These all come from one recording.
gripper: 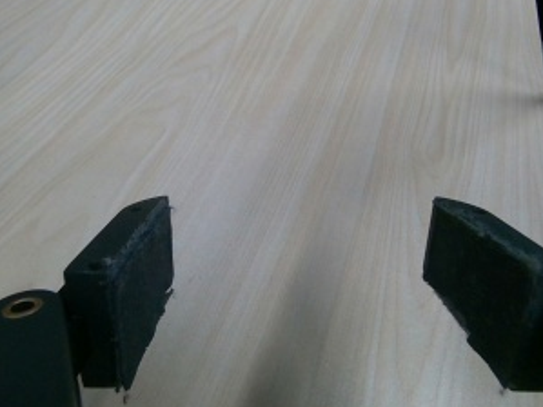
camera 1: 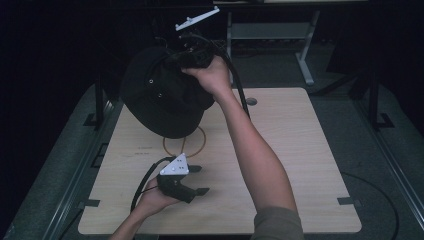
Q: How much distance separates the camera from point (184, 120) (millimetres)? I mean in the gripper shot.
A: Roughly 246 mm.
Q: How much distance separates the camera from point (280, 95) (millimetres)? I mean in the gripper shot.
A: Roughly 265 mm.
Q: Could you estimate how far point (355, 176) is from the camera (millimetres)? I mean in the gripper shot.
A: Roughly 224 mm.
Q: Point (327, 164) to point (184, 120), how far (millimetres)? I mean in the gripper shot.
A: Roughly 94 mm.
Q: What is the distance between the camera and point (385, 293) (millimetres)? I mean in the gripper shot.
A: Roughly 182 mm.
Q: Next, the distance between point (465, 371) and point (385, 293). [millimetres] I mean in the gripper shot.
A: Roughly 43 mm.
